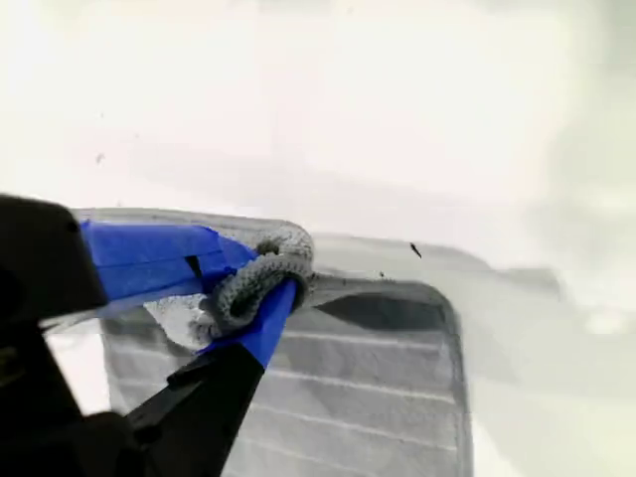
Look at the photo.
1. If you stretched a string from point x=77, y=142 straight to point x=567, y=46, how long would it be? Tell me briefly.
Approximately 32.7 centimetres.
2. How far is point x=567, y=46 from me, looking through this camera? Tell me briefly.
Maybe 16.4 centimetres.
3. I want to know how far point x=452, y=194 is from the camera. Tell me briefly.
19.6 centimetres.
